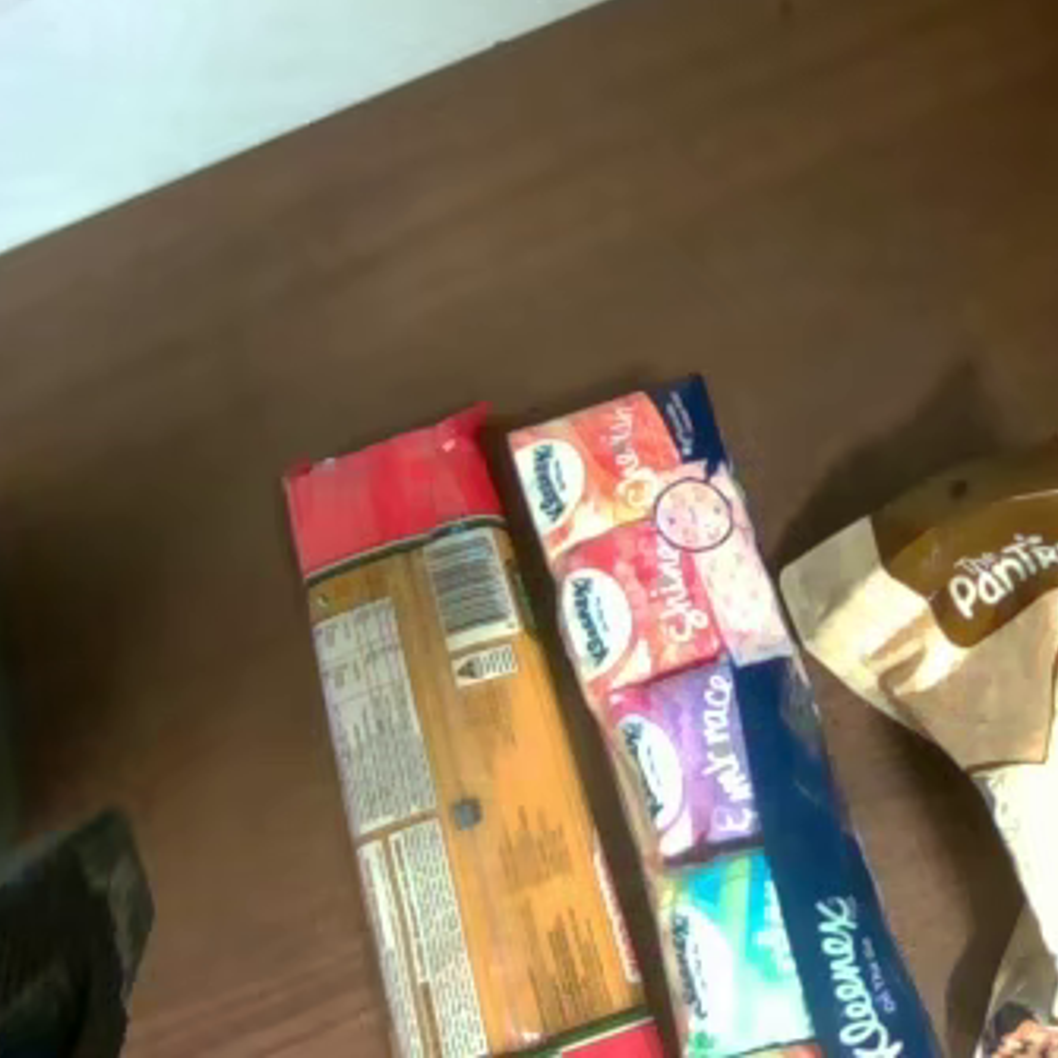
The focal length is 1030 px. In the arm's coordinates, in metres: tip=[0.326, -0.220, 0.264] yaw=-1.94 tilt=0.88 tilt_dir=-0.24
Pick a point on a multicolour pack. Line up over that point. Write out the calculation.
Multicolour pack: at (794, 983)
Going straight down, the gripper lands at: (771, 931)
Offset right in the image ≈ 0.005 m
Offset up in the image ≈ -0.014 m
Image right, in the arm's axes = (cos(yaw), sin(yaw)) = (cos(-1.94), sin(-1.94)) = (-0.361, -0.933)
Image up, in the arm's axes = (-sin(yaw), cos(yaw)) = (0.933, -0.361)
Move = offset right · image right + offset up · image up = 0.005 · (-0.361, -0.933) + (-0.014) · (0.933, -0.361) = (-0.015, 0.000) m
Target = tip + move = (0.326, -0.220) + (-0.015, 0.000) = (0.311, -0.220) m
Distance to move = √((-0.015)² + 0.000²) = 0.015 m
Lined up already (within 0.02 m)? 0.015 < 0.02, so yes
